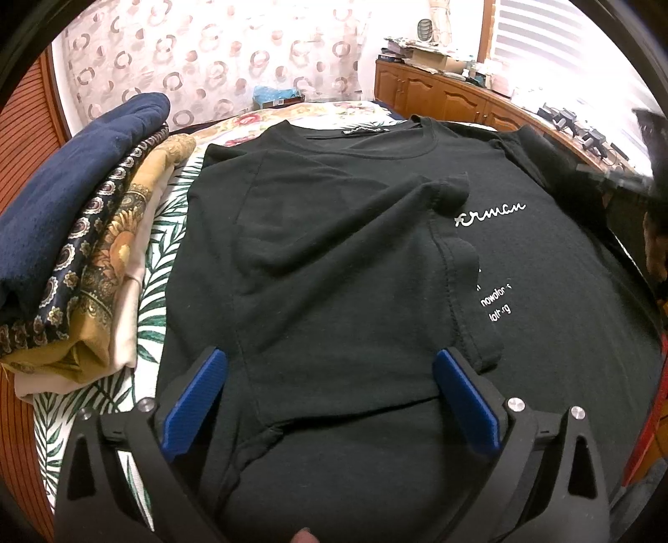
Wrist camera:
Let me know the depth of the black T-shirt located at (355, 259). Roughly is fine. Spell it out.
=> fourteen centimetres
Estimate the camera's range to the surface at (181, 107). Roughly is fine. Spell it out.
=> one hundred twenty-eight centimetres
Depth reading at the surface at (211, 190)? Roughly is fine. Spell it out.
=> seventeen centimetres
